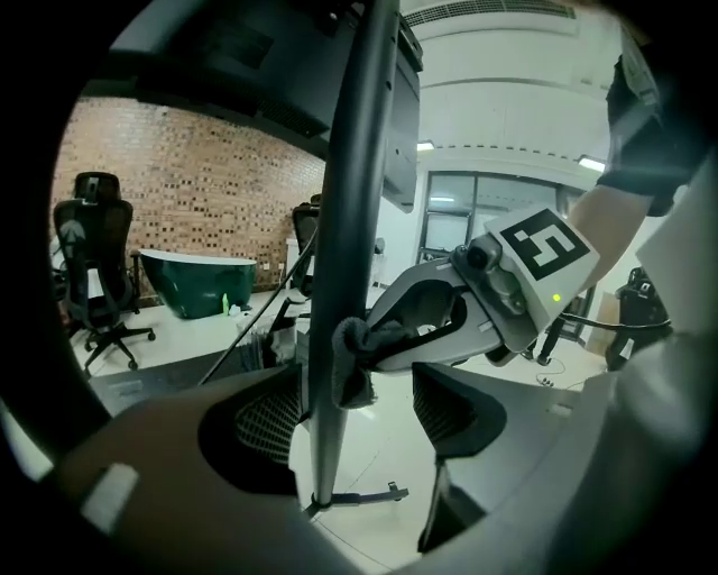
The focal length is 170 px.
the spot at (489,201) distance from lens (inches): 100.4
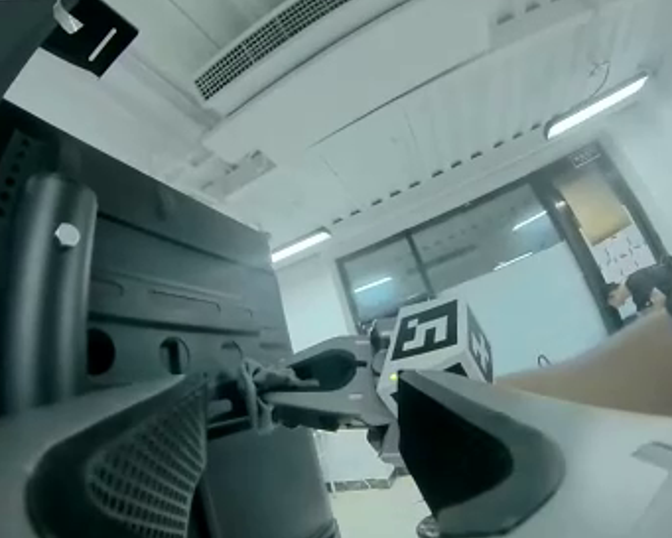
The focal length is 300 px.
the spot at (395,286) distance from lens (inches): 141.9
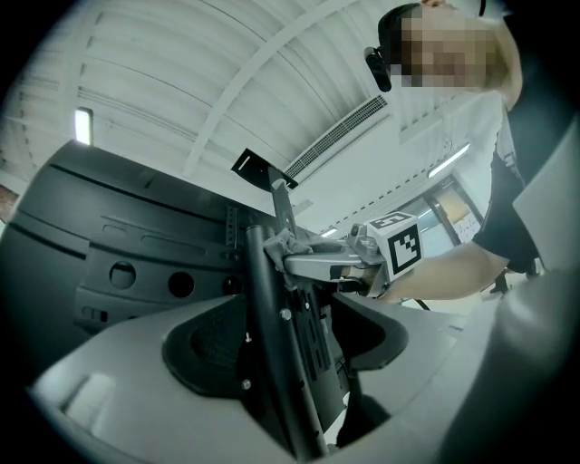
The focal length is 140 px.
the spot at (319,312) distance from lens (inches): 10.8
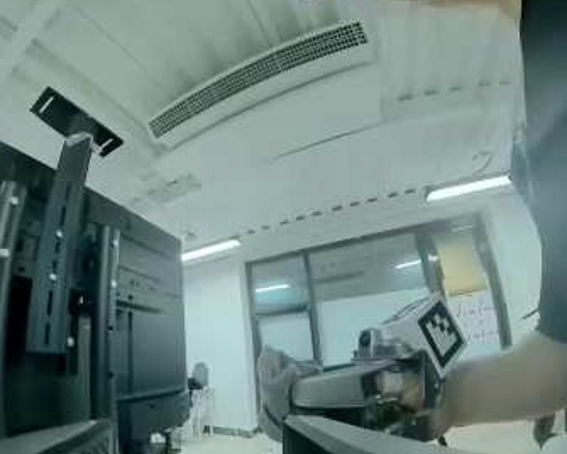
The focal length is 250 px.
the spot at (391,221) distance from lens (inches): 148.6
